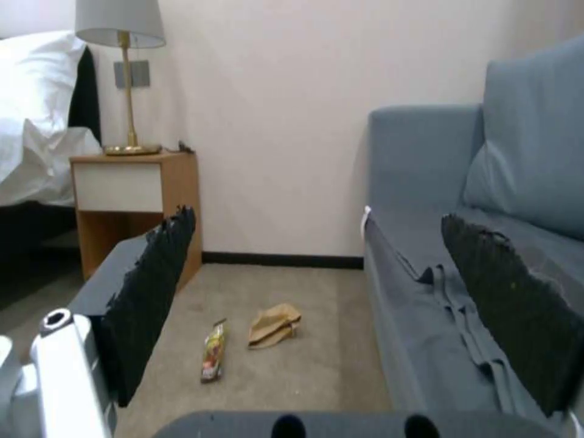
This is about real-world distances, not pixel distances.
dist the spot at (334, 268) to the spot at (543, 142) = 0.91 m
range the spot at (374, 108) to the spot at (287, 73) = 0.42 m
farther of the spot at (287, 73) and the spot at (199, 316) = The spot at (287, 73)
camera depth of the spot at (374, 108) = 1.36 m
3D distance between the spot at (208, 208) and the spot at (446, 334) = 1.31 m
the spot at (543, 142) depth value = 0.85 m
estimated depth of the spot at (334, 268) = 1.51 m
